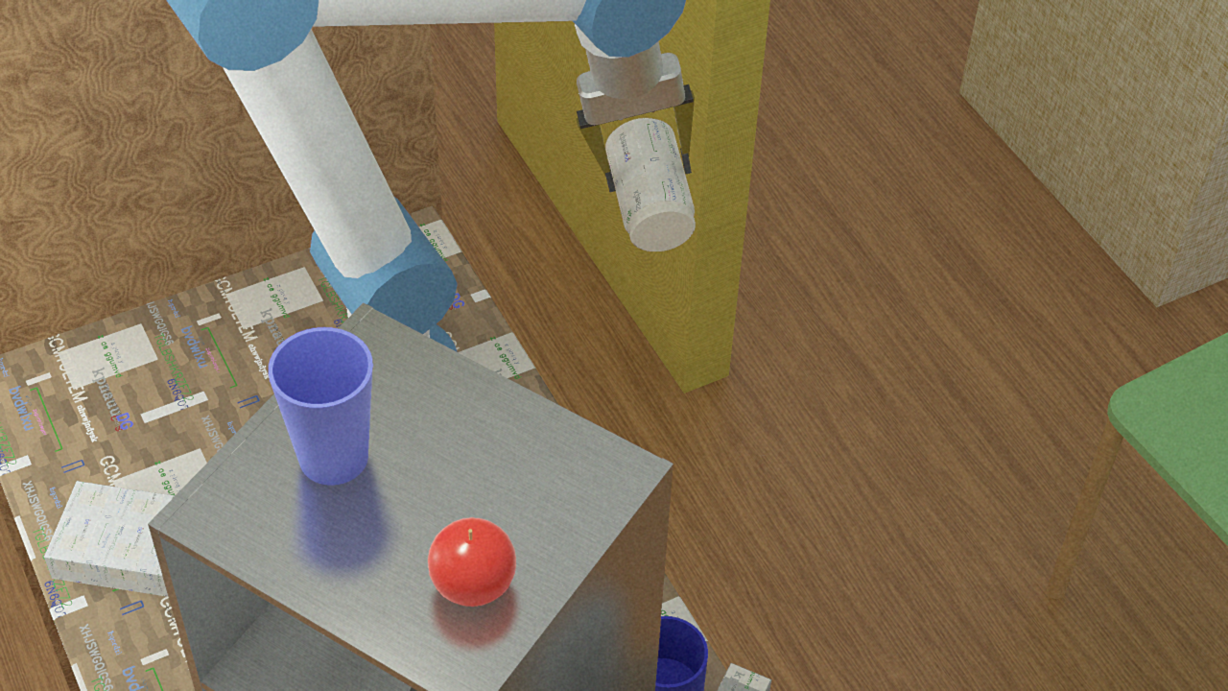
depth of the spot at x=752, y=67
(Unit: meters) 2.65
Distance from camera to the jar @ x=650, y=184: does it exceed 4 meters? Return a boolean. false
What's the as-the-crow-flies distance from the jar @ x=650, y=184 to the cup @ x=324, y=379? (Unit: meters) 0.68
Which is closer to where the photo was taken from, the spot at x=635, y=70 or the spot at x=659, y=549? spot at x=659, y=549
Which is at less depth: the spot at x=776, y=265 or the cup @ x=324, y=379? cup @ x=324, y=379
